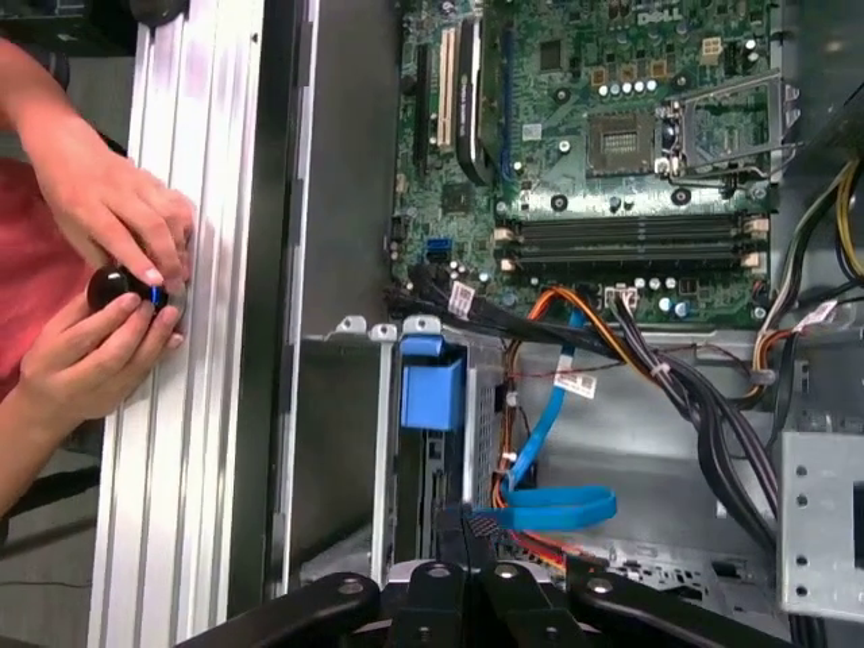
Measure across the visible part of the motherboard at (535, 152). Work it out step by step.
Physical size ≈ 25.0 cm
Edge pixels: (398, 144), (771, 167)
Apparent size = √((771 - 398)² + (167 - 144)²) = 374 px
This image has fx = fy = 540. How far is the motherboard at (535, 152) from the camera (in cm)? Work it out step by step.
Distance = focal length · physical size / apparent size = 540 · 25.0 / 374 = 36.1 cm
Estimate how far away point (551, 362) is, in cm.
33.4
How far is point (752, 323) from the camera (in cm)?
32.3
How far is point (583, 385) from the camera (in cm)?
31.2
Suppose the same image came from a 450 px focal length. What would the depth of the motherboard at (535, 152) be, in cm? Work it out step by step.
Distance = focal length · physical size / apparent size = 450 · 25.0 / 374 = 30.1 cm
